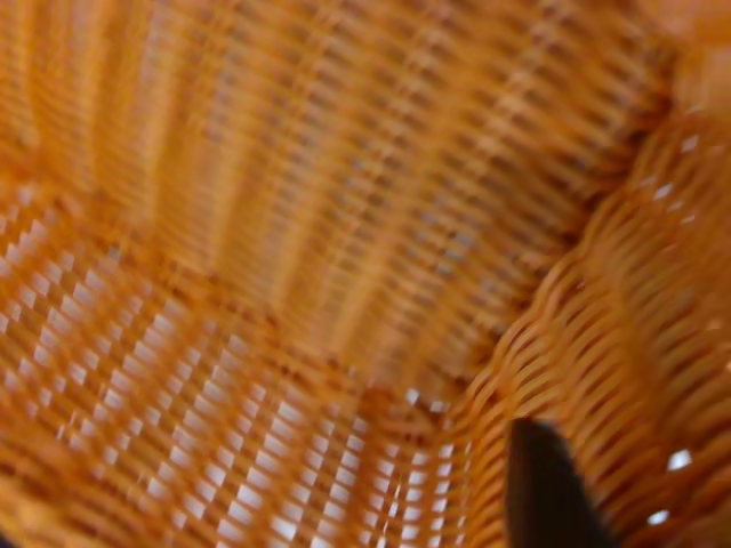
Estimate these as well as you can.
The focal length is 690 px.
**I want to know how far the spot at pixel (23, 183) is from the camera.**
Around 10.9in

